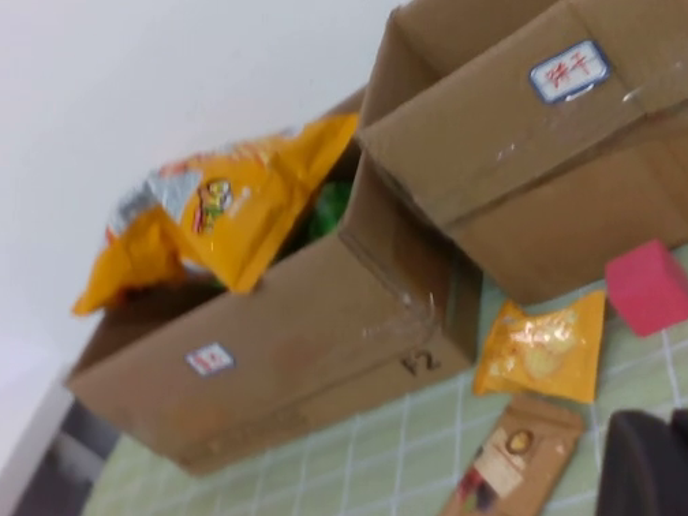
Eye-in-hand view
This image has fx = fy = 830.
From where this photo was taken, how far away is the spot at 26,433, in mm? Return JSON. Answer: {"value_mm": 959}
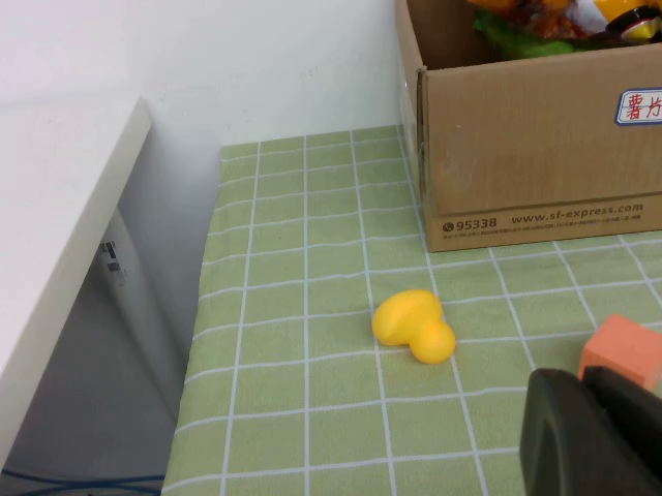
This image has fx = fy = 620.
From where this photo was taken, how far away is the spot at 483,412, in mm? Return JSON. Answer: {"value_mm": 377}
